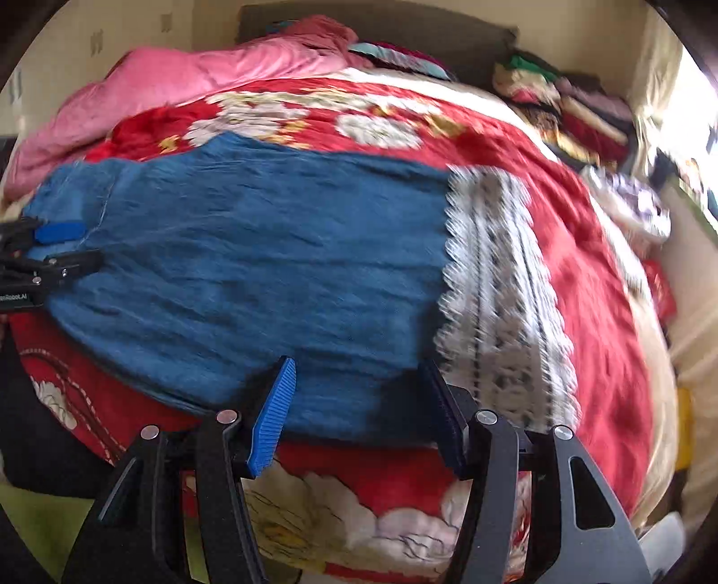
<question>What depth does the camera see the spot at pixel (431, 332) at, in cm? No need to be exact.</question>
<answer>13</answer>
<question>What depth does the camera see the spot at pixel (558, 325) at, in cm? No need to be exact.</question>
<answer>11</answer>
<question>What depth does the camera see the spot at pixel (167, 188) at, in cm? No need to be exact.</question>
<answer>18</answer>
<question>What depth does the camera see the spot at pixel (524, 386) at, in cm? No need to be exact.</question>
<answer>10</answer>
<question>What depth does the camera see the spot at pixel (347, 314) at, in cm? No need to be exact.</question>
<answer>13</answer>
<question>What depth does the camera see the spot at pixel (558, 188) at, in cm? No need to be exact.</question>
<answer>24</answer>
